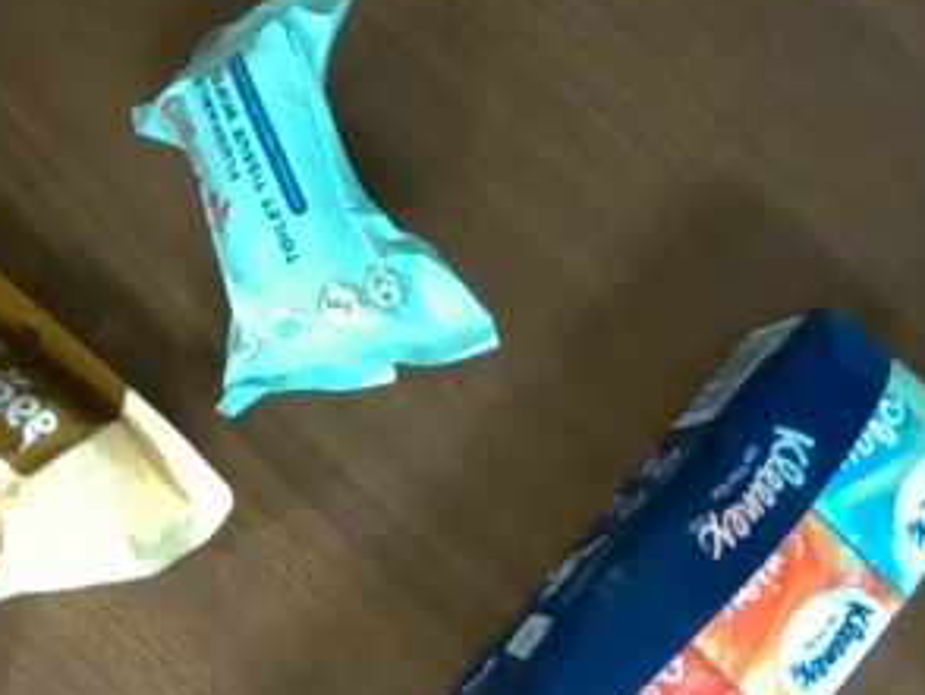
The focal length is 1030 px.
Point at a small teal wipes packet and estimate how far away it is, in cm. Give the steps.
Location: (350, 306)
Endpoints: (224, 29), (364, 386)
Span in the image = √((364 − 224)² + (386 − 29)²) = 383 px
Physical span ≈ 11.0 cm
Distance = focal length × physical span ÷ span in the image = 1030 × 11.0 ÷ 383 = 29.6 cm
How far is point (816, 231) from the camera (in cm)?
35.7
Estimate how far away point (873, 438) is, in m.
0.290
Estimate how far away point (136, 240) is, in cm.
32.3
